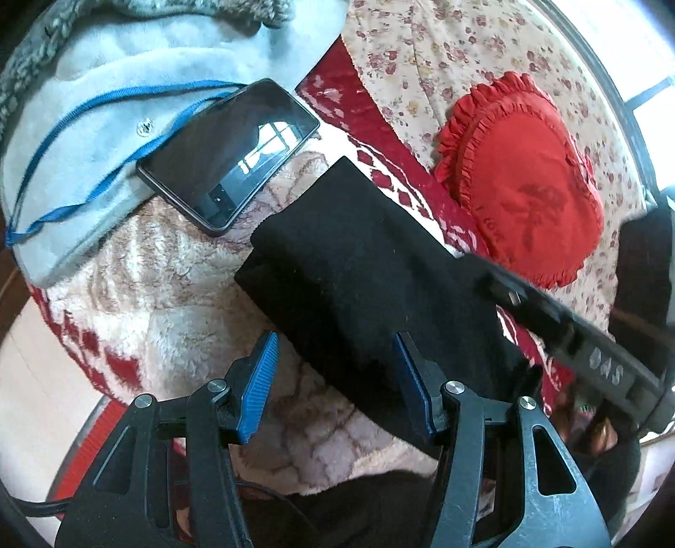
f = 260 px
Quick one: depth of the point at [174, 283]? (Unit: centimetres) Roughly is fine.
The point at [174, 283] is at a depth of 12 cm.
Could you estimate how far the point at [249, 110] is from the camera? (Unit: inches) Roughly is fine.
The distance between the lens and the point at [249, 110] is 7 in.
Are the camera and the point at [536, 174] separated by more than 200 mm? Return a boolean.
True
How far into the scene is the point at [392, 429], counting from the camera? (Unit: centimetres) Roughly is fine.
The range from the camera to the point at [392, 429] is 15 cm.
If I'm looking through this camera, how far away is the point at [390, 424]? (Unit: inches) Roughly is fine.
In camera coordinates, the point at [390, 424] has a depth of 6 in.
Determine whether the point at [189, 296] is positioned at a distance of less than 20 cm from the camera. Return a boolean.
True
